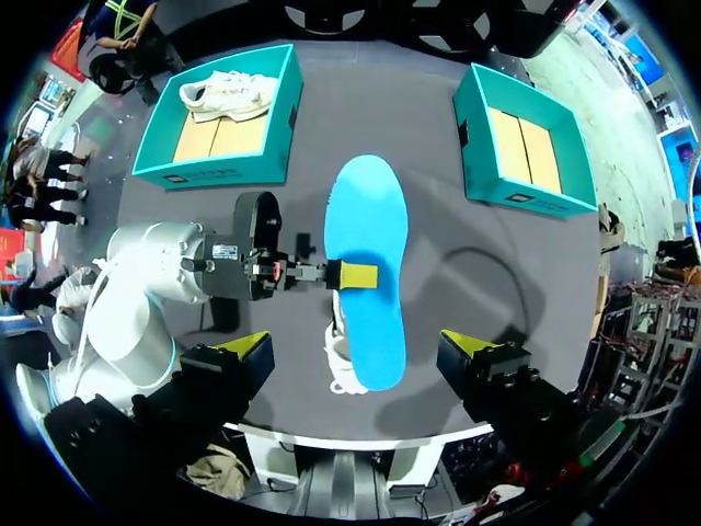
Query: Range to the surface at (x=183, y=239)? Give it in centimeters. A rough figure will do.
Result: roughly 19 cm
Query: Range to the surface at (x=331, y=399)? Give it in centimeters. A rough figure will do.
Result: roughly 45 cm
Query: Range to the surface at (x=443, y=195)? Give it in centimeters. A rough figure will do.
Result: roughly 47 cm
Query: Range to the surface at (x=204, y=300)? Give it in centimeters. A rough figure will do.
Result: roughly 23 cm
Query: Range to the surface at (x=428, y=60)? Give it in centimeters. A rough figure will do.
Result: roughly 117 cm
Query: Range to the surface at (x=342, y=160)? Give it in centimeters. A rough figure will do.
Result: roughly 47 cm
